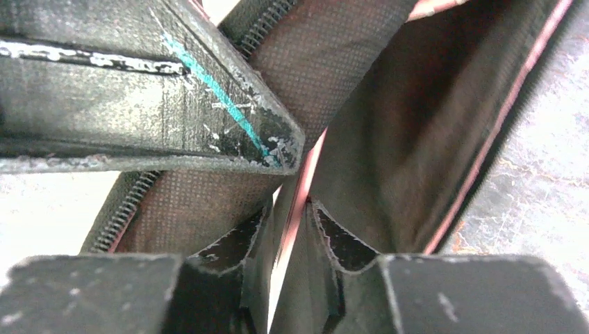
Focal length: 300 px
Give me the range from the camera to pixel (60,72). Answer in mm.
Roughly 62 millimetres.
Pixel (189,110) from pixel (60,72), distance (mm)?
27 millimetres or so.
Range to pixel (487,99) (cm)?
The camera is 20.3 centimetres from pixel (487,99).
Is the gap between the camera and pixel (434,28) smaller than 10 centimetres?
No.
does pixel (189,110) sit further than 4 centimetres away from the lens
Yes.
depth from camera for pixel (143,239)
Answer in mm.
Pixel (143,239) sits about 99 millimetres away.
